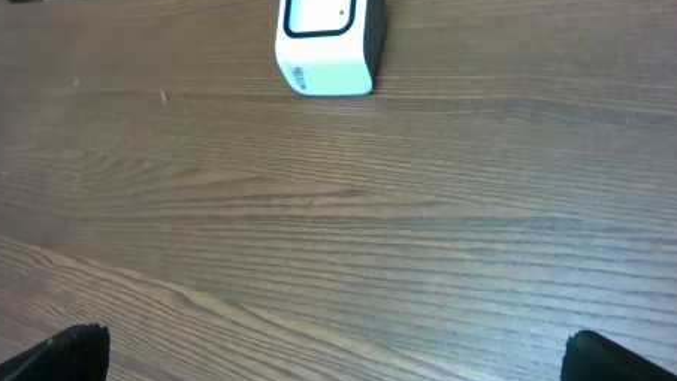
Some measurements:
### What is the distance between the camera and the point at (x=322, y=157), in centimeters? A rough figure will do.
46 centimeters

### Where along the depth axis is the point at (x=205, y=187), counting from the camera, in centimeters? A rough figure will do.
50 centimeters

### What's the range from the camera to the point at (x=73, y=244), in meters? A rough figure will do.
0.53 meters

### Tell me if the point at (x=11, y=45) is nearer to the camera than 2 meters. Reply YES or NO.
YES

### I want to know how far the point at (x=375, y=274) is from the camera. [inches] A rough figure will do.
15 inches

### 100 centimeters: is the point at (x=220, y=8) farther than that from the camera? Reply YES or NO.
NO

